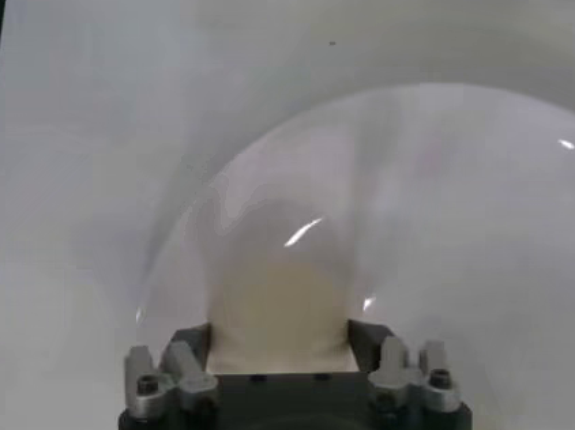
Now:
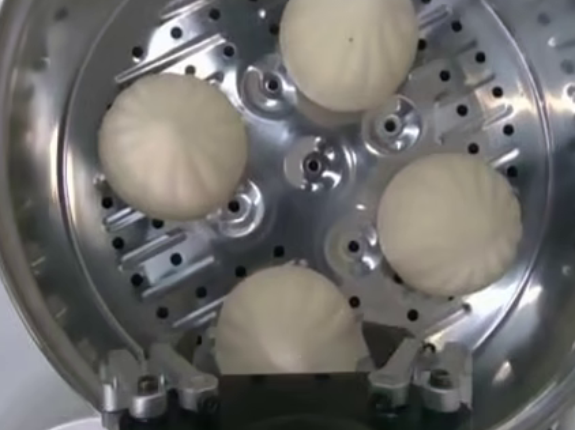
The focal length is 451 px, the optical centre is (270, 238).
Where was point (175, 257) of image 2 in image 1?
out of view
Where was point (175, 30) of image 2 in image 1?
out of view
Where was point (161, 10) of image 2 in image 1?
out of view
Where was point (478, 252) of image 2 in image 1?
out of view
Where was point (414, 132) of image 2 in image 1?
out of view
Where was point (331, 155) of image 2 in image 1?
out of view
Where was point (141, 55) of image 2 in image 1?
out of view
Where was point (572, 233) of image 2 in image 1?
out of view
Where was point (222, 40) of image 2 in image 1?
out of view
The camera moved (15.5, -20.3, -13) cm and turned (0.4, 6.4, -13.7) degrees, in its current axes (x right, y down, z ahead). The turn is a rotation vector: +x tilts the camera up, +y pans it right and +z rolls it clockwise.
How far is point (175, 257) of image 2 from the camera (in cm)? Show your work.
In image 1: out of view, so can't triangulate
Depth ≈ 25.5 cm
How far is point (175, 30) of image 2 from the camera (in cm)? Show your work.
In image 1: out of view, so can't triangulate
Depth ≈ 25.8 cm
